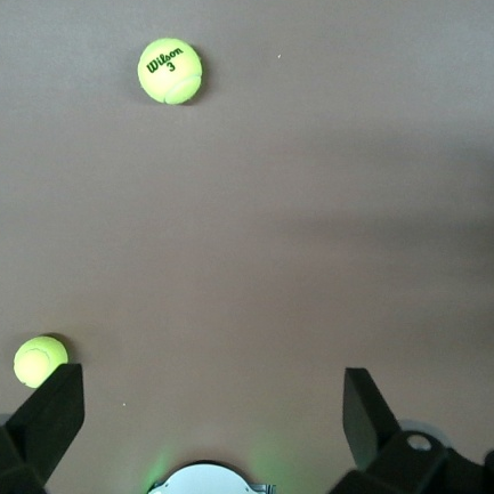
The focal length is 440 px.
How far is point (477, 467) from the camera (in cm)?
10.5
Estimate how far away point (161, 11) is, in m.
0.49
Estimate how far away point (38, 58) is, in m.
0.51
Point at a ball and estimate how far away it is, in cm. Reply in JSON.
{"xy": [168, 69], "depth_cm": 45.7}
